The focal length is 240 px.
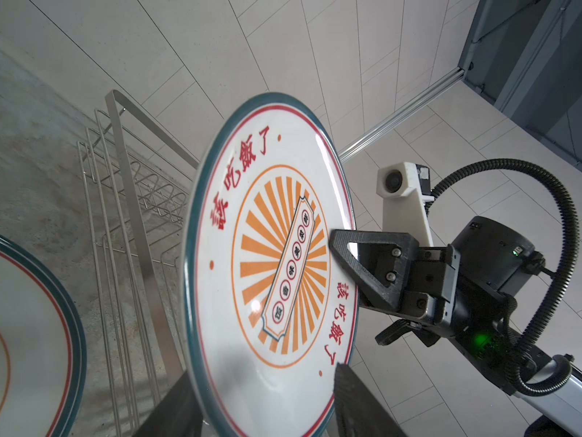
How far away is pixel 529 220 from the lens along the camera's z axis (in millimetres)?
765

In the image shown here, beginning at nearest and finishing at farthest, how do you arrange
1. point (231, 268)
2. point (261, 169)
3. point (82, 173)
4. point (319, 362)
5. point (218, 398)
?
point (218, 398) < point (231, 268) < point (261, 169) < point (319, 362) < point (82, 173)

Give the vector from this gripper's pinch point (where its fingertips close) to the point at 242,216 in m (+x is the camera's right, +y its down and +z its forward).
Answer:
(-0.014, -0.057, 0.022)

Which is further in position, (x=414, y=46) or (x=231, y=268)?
(x=414, y=46)

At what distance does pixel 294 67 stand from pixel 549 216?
812 millimetres

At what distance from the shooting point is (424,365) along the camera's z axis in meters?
0.697

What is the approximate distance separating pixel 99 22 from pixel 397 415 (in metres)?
1.050

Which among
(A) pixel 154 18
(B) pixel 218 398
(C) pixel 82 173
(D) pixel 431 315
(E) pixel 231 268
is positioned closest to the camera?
(B) pixel 218 398

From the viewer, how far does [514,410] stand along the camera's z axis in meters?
0.618

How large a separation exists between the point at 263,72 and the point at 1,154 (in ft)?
1.634

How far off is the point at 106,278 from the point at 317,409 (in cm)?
27.9

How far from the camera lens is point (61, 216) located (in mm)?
267

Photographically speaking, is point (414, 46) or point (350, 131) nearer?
point (414, 46)

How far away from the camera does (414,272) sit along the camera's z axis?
22.3 cm

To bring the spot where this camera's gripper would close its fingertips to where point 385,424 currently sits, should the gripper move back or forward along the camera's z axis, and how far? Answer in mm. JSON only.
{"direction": "back", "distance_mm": 29}

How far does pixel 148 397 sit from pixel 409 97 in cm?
108.1

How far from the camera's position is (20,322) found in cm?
16.1

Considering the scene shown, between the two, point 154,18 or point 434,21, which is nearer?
point 154,18

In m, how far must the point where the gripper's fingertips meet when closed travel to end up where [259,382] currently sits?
0.023

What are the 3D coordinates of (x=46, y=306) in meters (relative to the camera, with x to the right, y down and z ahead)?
(-0.200, 0.066, 0.178)

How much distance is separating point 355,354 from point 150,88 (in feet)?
2.781

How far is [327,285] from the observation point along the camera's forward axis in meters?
0.194

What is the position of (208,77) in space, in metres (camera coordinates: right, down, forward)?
(-0.185, -0.289, 0.537)

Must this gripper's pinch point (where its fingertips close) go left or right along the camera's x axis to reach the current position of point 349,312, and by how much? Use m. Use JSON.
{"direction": "right", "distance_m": 0.057}

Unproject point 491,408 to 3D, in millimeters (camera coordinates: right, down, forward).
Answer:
(500, 444, 629)

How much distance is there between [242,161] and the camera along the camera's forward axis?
0.361 feet

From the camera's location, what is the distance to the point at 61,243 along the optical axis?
0.816ft
